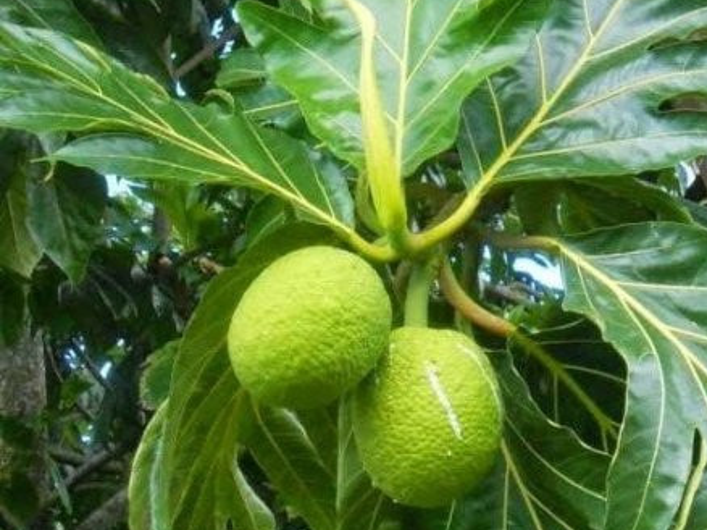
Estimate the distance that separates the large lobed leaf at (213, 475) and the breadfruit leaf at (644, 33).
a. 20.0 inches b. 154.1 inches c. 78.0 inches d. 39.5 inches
a. 20.0 inches
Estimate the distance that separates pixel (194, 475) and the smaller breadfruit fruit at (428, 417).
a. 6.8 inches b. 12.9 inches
b. 12.9 inches
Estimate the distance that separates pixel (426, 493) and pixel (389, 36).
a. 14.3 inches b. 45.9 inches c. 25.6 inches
a. 14.3 inches
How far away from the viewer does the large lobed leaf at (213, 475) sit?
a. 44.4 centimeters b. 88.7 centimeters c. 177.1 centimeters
c. 177.1 centimeters
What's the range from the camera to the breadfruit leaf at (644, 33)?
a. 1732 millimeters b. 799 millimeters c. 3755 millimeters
a. 1732 millimeters
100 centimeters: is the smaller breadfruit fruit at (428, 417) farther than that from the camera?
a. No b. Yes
b. Yes
